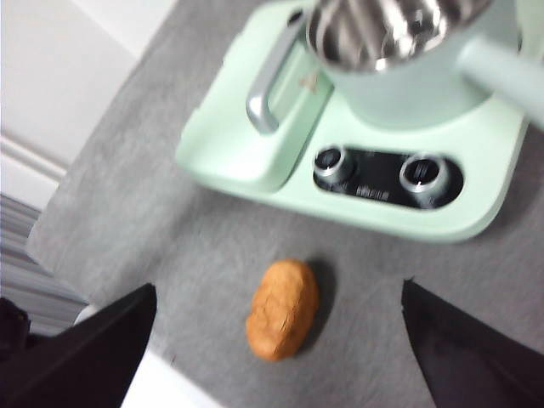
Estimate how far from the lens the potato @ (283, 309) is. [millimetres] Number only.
338
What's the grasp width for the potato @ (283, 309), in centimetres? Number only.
6.1
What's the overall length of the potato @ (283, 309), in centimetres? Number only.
9.0
